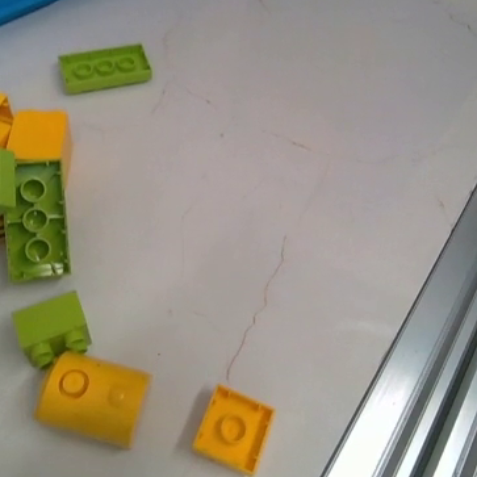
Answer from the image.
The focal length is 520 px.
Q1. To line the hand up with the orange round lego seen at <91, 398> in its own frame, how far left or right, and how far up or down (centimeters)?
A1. 6.5 centimeters to the left and 12.0 centimeters down

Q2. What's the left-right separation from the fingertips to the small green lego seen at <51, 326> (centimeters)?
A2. 8.7 centimeters to the left

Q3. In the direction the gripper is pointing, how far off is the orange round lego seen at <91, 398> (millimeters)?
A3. approximately 96 millimeters

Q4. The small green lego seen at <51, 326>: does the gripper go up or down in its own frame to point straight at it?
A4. down

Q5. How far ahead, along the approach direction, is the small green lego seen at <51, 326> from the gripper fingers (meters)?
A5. approximately 0.121 meters

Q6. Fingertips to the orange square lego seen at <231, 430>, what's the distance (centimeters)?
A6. approximately 17.9 centimeters

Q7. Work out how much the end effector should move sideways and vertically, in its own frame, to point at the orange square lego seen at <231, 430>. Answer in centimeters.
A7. 0.1 centimeters to the left and 14.8 centimeters down

